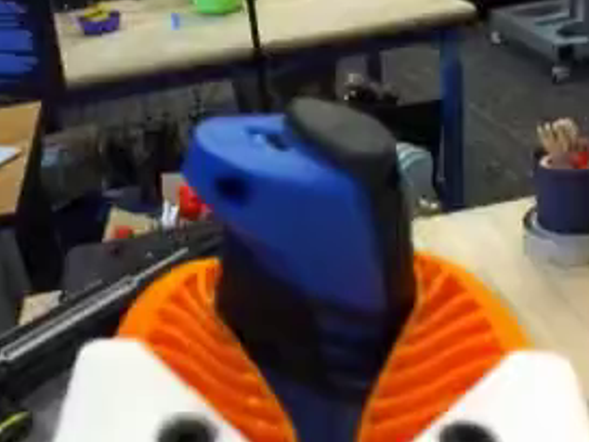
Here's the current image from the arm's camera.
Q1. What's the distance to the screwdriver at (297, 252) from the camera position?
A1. 165 millimetres

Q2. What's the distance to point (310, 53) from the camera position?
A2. 1716 millimetres

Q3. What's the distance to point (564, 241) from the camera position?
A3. 823 millimetres

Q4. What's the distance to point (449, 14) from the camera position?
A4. 1779 millimetres

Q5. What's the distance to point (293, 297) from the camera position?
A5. 168 millimetres

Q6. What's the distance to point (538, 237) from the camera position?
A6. 838 millimetres

